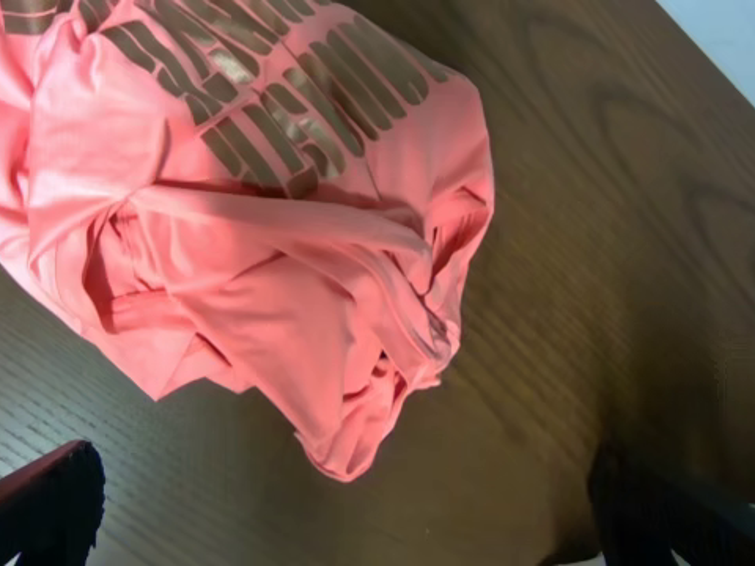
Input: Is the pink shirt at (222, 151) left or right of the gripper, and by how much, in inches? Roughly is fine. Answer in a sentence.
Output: The horizontal offset in the image from the tool tip to the pink shirt at (222, 151) is 2 inches to the left.
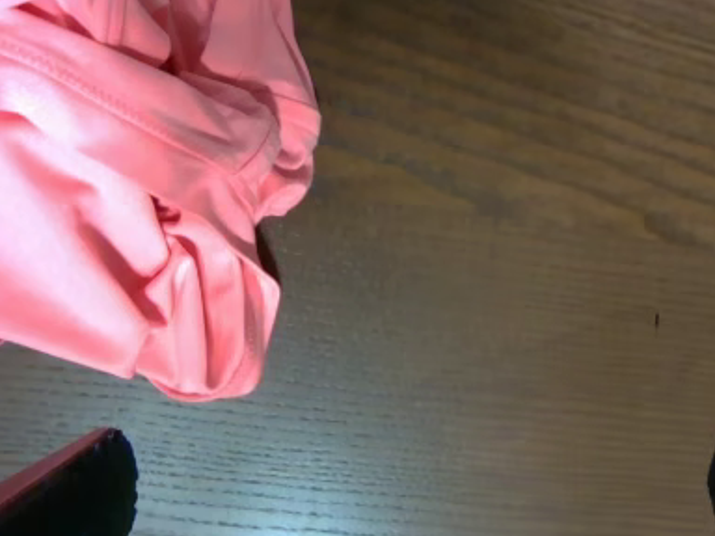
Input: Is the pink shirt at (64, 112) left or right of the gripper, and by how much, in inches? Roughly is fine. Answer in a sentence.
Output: The horizontal offset in the image from the tool tip to the pink shirt at (64, 112) is 4 inches to the left.
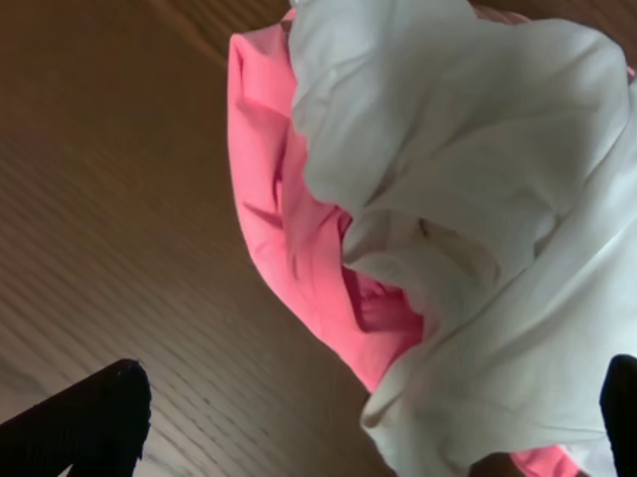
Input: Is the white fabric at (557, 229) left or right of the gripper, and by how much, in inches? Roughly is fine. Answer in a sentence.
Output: The horizontal offset in the image from the tool tip to the white fabric at (557, 229) is 3 inches to the right.
